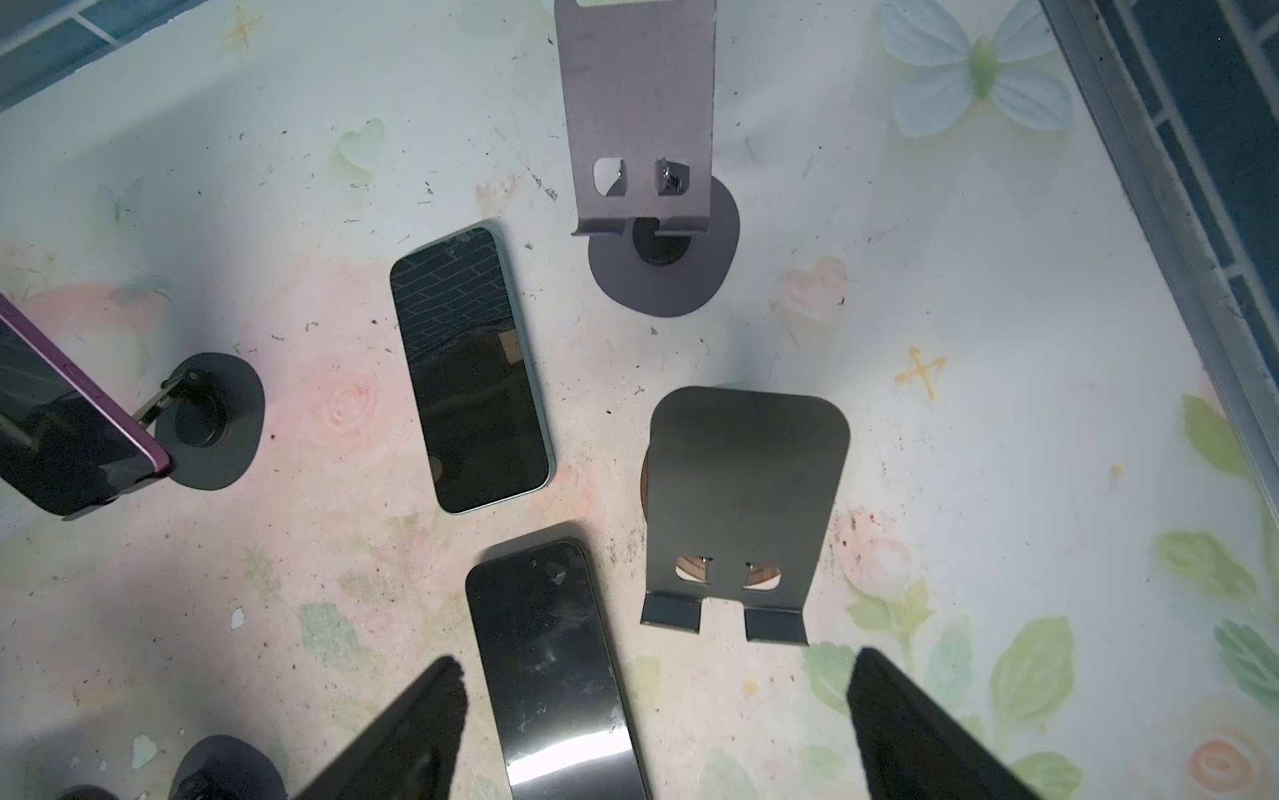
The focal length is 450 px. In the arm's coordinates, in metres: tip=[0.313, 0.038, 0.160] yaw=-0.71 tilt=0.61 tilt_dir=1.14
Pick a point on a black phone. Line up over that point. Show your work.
Black phone: pixel (570, 751)
Where the gripper would land: (689, 574)
Error right in the picture ≈ -0.067 m
Error up in the picture ≈ -0.094 m
Picture right, in the arm's axes = (cos(yaw), sin(yaw)) = (cos(-0.71), sin(-0.71)) = (0.758, -0.652)
Picture up, in the arm's axes = (-sin(yaw), cos(yaw)) = (0.652, 0.758)
Move = error right * picture right + error up * picture up = -0.067 * (0.758, -0.652) + (-0.094) * (0.652, 0.758) = (-0.112, -0.028) m
New position = tip + move = (0.313, 0.038) + (-0.112, -0.028) = (0.201, 0.010) m
Length of the move = sqrt((-0.112)^2 + (-0.028)^2) = 0.115 m
Lined up before moving (within 0.02 m)? 0.115 >= 0.02, so no
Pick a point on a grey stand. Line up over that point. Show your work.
Grey stand: pixel (748, 454)
Where the gripper would land: (689, 574)
Error right in the picture ≈ 0.025 m
Error up in the picture ≈ 0.046 m
Picture right, in the arm's axes = (cos(yaw), sin(yaw)) = (cos(-0.71), sin(-0.71)) = (0.758, -0.652)
Picture up, in the arm's axes = (-sin(yaw), cos(yaw)) = (0.652, 0.758)
Move = error right * picture right + error up * picture up = 0.025 * (0.758, -0.652) + 0.046 * (0.652, 0.758) = (0.049, 0.019) m
New position = tip + move = (0.313, 0.038) + (0.049, 0.019) = (0.362, 0.057) m
Length of the move = sqrt(0.049^2 + 0.019^2) = 0.053 m
Lined up before moving (within 0.02 m)? 0.053 >= 0.02, so no
